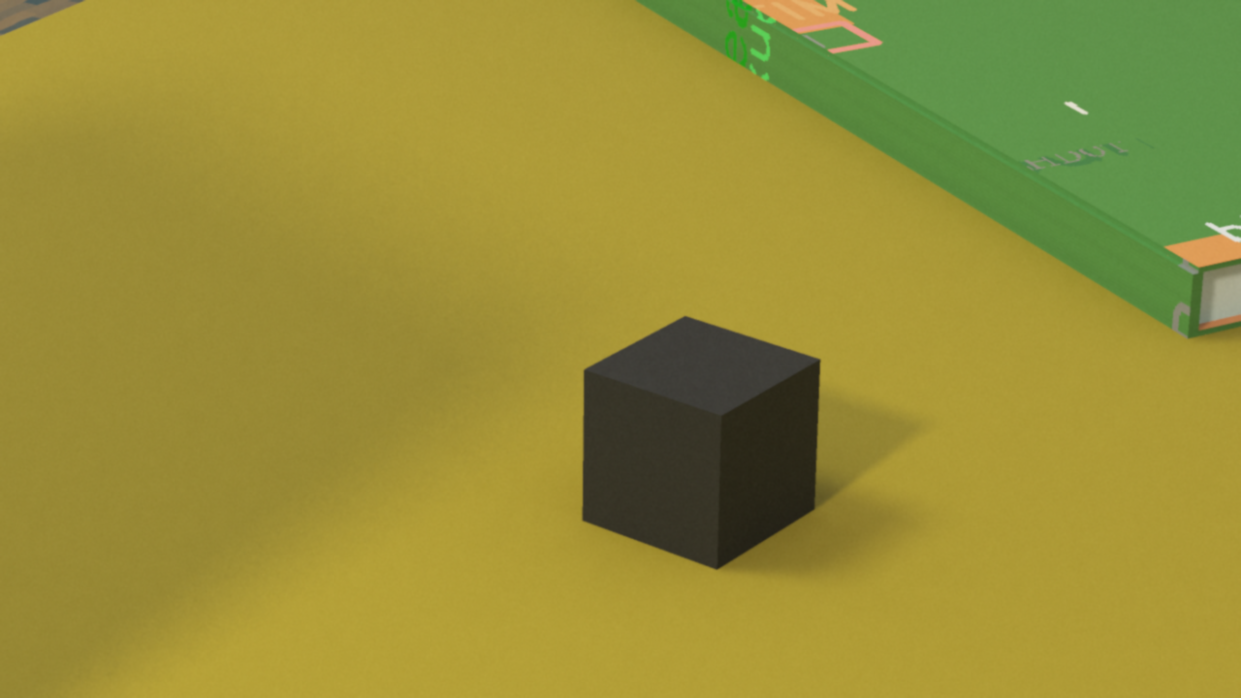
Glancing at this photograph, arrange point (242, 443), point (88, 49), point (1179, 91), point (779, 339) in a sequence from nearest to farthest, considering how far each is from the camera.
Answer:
point (242, 443) < point (779, 339) < point (1179, 91) < point (88, 49)

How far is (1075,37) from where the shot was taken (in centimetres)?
66.7

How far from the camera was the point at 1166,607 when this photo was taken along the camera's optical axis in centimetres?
49.8

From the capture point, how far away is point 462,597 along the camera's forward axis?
1.634ft

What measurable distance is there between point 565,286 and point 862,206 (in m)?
0.06

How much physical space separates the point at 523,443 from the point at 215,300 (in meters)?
0.07

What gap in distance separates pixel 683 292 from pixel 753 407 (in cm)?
9.0

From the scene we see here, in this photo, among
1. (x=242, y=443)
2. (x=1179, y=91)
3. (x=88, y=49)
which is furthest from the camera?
(x=88, y=49)

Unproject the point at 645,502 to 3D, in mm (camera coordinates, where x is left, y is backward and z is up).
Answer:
(-3, -510, -21)

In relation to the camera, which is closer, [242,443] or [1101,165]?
[242,443]

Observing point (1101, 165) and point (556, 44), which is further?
point (556, 44)

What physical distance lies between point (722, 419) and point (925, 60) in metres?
0.17

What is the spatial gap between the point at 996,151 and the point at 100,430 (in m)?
0.16

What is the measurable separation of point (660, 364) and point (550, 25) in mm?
204

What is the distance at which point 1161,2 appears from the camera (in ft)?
2.25

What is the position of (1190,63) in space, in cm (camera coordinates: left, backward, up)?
(-10.0, -65.5, 5.0)

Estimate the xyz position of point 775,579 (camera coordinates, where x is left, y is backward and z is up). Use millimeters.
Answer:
(-21, -504, -31)

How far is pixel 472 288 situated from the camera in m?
0.59

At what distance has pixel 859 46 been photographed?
0.66 meters

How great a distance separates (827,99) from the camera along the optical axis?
25.99 inches

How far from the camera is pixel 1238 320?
58.1 cm

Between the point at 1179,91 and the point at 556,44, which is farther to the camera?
the point at 556,44

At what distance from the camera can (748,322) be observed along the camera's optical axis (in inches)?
22.86
